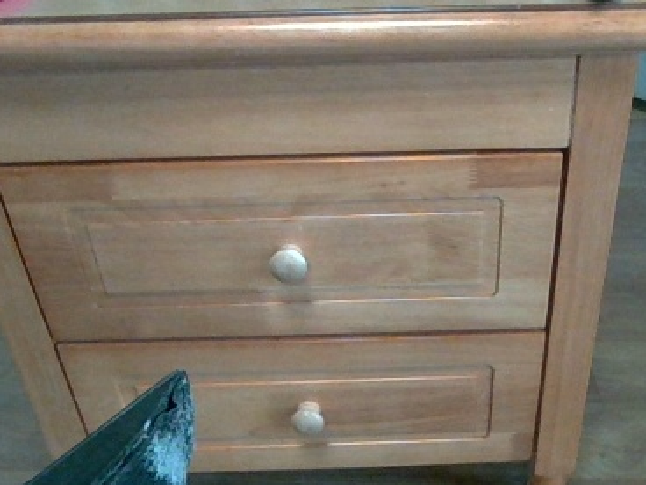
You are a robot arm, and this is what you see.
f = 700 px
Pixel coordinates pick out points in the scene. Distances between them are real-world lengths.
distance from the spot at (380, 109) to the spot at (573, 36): 0.122 m
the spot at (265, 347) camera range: 0.541 m
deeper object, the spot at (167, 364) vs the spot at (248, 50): the spot at (167, 364)
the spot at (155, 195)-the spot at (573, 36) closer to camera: the spot at (573, 36)
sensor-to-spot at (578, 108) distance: 0.416 m
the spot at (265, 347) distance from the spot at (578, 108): 0.286 m
